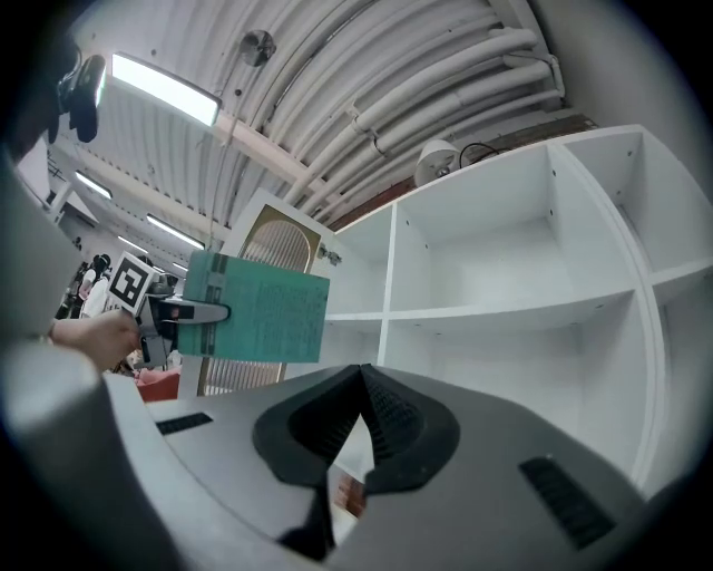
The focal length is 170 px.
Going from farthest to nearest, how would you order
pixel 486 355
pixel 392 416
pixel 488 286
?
pixel 488 286
pixel 486 355
pixel 392 416

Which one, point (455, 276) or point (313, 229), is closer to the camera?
point (455, 276)

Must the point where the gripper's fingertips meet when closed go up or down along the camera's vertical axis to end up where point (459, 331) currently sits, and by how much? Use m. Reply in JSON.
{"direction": "down", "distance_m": 0.054}

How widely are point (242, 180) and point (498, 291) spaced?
7.885 ft

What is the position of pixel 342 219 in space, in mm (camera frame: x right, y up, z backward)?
(-145, 566, -1391)

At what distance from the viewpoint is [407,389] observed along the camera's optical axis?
6.9 cm

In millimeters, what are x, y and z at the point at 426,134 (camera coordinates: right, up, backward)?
(361, 815, -697)

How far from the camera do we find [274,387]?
69mm

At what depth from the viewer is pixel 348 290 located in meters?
0.634

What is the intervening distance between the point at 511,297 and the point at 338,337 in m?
0.525

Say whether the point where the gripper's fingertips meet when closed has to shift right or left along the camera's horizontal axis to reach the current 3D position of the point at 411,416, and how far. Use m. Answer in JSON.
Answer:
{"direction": "right", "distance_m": 0.027}

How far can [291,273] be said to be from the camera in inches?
11.66

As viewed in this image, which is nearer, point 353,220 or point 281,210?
point 281,210

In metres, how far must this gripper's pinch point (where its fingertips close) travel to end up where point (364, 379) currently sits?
0.016

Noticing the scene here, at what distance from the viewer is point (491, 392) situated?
0.969 ft

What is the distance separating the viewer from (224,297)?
0.753 ft

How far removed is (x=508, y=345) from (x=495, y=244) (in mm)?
284

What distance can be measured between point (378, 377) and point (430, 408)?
0.038m

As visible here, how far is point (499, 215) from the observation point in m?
0.373

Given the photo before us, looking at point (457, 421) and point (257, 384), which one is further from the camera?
point (257, 384)

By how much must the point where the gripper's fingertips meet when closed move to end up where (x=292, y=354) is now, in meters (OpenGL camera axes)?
(-0.118, -0.076, -0.183)

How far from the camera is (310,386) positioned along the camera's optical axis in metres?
0.074

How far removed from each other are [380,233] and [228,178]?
81.65 inches

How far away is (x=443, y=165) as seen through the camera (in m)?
0.490

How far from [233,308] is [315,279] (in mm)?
156

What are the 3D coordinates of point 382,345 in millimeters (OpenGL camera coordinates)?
(42, -110, -295)

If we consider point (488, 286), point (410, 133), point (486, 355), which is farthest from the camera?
point (410, 133)
